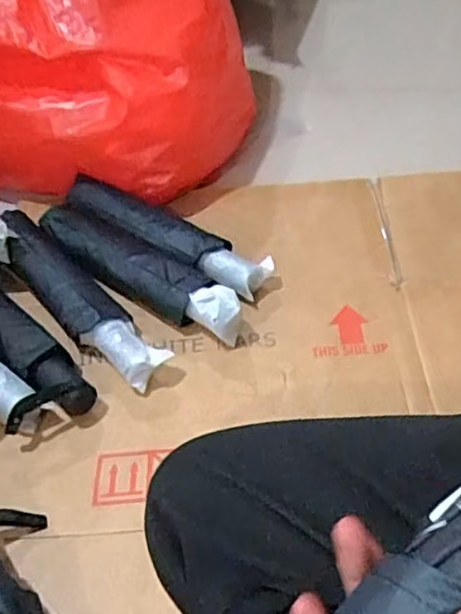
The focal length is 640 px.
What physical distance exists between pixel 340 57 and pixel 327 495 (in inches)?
37.05

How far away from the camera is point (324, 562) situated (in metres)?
0.385

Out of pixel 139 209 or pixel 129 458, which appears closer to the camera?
pixel 129 458

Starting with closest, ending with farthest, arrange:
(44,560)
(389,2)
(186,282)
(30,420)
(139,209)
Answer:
1. (44,560)
2. (30,420)
3. (186,282)
4. (139,209)
5. (389,2)

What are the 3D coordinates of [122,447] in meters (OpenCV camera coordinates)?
(-0.100, 0.132, 0.609)

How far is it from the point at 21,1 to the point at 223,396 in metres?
0.513

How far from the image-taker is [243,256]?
73.0 centimetres

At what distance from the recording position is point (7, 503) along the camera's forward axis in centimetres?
57.2

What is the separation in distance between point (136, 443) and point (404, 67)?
0.937m

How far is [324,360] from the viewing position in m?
0.654

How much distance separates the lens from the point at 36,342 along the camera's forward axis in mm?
647

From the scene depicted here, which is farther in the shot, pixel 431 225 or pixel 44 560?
pixel 431 225

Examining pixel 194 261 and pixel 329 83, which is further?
pixel 329 83

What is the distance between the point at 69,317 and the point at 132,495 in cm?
20.1

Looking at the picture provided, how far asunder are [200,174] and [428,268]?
1.018 feet

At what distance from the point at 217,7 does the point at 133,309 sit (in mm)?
390

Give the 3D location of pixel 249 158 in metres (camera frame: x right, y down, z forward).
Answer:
(0.027, -0.204, 0.883)

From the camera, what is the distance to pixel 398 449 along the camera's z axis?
441 mm

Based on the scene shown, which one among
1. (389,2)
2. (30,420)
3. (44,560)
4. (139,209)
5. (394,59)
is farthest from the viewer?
(389,2)

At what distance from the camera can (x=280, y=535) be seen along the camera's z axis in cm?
39.3

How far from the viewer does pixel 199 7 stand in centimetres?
79.3

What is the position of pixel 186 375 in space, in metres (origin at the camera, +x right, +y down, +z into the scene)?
(-0.044, 0.070, 0.656)

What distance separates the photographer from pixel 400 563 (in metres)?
0.280
